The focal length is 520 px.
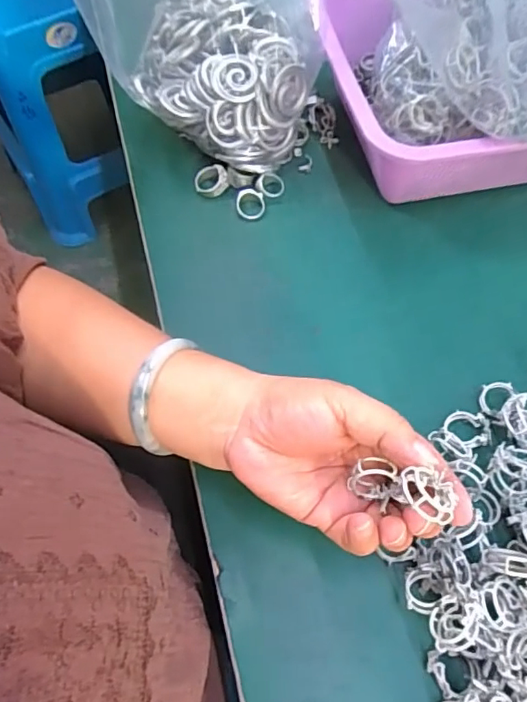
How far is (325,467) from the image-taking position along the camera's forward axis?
0.270 meters

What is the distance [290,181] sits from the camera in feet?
1.485

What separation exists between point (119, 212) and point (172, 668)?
119.8 cm

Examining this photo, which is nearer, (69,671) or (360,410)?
(69,671)

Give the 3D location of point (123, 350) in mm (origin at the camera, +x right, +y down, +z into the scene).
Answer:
(-79, 1, 302)

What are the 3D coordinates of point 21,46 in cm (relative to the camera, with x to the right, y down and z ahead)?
(-43.3, -54.8, 99.8)

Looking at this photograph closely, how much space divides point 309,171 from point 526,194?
0.195 metres

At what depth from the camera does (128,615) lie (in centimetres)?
20.8

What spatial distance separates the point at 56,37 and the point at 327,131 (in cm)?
76.7

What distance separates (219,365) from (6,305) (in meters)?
0.114

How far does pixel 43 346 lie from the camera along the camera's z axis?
296 mm

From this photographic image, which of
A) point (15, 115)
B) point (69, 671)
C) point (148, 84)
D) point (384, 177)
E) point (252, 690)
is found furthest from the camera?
point (15, 115)

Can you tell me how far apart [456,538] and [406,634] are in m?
0.064

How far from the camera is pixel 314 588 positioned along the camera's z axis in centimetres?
30.0

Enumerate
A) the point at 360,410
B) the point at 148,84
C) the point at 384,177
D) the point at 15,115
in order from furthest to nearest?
the point at 15,115, the point at 148,84, the point at 384,177, the point at 360,410

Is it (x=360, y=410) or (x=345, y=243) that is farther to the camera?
(x=345, y=243)

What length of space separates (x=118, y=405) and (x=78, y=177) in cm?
106.9

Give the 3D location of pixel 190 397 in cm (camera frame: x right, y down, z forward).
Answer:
(-3.7, 2.6, 27.7)

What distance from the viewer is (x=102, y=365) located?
0.971ft

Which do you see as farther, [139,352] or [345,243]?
[345,243]

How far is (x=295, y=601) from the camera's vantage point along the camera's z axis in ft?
0.973

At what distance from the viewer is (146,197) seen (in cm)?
44.5

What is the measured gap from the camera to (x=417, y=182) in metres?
0.405
